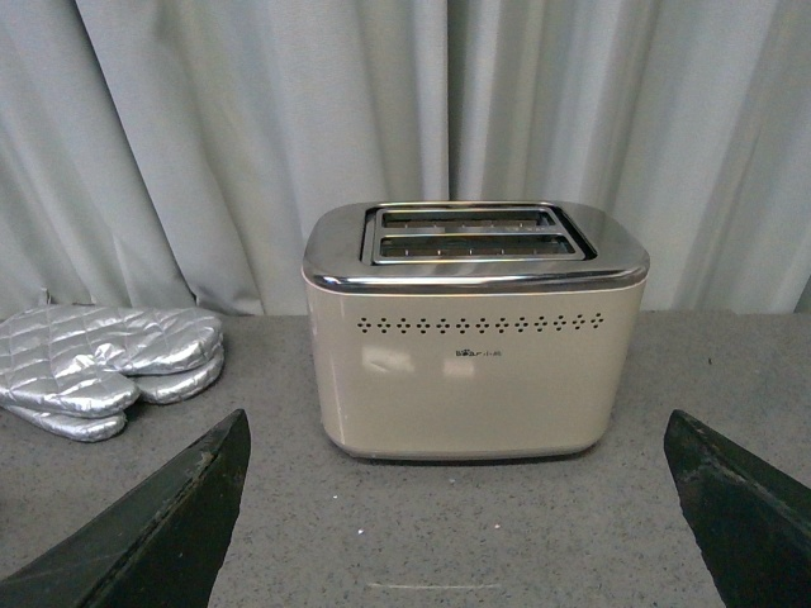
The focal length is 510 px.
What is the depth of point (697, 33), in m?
0.50
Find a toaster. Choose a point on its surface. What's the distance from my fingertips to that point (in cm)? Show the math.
Where the fingertips would meet: pixel (445, 423), depth ~ 10.0 cm
Toaster: pixel (472, 323), depth ~ 34.4 cm
Ahead = object depth - fingertip depth = 34.4 - 10.0 = 24.4 cm
Right of the fingertips ~ 3.7 cm
Down from the fingertips ~ -1.3 cm
Distance = sqrt(ahead**2 + right**2 + down**2) = sqrt(24.4**2 + 3.7**2 + (-1.3)**2) = 24.7 cm
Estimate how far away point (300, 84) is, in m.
0.49
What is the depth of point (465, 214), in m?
0.44
